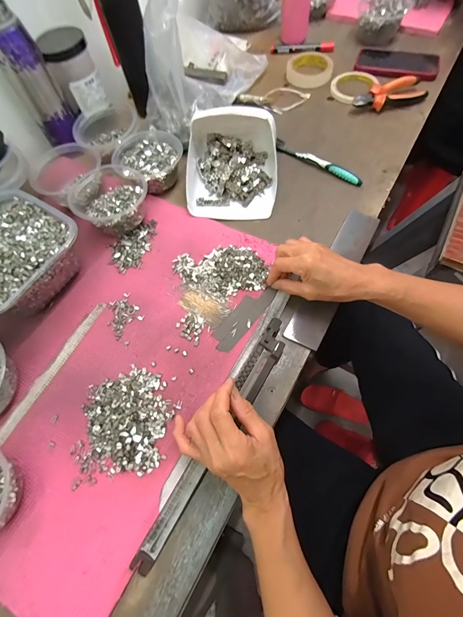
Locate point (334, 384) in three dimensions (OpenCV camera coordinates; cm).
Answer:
(35.4, 26.2, 103.1)

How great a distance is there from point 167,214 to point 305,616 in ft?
1.73

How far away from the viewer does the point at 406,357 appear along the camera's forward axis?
0.56m

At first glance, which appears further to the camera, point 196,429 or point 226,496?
point 226,496

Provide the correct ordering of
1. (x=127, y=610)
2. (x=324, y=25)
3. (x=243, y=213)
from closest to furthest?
(x=127, y=610) < (x=243, y=213) < (x=324, y=25)

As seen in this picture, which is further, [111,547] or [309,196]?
[309,196]

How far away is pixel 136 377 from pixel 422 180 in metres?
1.21

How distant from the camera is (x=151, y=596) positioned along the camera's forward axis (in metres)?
0.31

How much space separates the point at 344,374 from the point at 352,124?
2.426 feet

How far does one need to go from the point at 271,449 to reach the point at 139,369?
19.5 centimetres

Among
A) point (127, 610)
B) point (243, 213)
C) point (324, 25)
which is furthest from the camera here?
point (324, 25)

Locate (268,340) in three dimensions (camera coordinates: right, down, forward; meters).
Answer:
(0.049, 0.042, 0.394)

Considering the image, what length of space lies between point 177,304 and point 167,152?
283 millimetres

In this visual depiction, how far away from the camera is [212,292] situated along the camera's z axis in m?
0.44

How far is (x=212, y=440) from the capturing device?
299mm

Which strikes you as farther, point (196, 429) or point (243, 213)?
point (243, 213)

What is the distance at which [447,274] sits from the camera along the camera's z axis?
50.6cm

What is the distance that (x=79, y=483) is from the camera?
0.34 meters

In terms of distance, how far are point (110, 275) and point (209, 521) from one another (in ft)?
1.17

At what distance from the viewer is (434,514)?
271 mm

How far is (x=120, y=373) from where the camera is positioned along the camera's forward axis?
15.65 inches

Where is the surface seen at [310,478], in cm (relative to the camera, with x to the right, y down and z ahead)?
(13.4, 28.6, 50.4)

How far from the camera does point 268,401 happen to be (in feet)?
1.25
